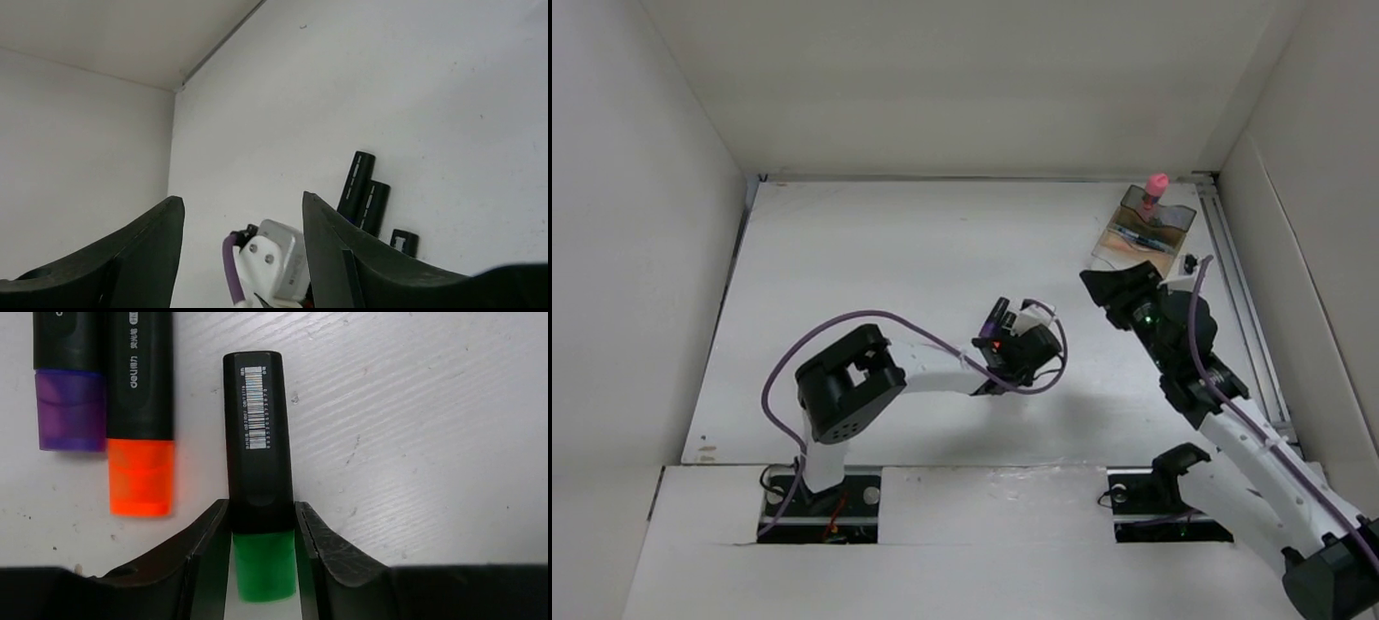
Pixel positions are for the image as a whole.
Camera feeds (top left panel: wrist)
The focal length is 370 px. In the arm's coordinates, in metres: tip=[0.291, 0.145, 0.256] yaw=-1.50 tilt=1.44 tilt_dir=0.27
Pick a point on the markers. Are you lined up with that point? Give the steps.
Markers: pixel (358, 185)
Going straight down, the gripper lands at: (522, 257)
Offset right in the picture ≈ -0.122 m
Offset up in the picture ≈ 0.093 m
Picture right, in the arm's axes = (cos(yaw), sin(yaw)) = (cos(-1.50), sin(-1.50)) = (0.071, -0.997)
Picture up, in the arm's axes = (-sin(yaw), cos(yaw)) = (0.997, 0.071)
Move = offset right × picture right + offset up × picture up = -0.122 × (0.071, -0.997) + 0.093 × (0.997, 0.071) = (0.084, 0.128) m
Target = tip + move = (0.291, 0.145) + (0.084, 0.128) = (0.375, 0.273) m
Length of the move = √(0.084² + 0.128²) = 0.153 m
Lined up (within 0.02 m)? 0.153 ≥ 0.02, so no
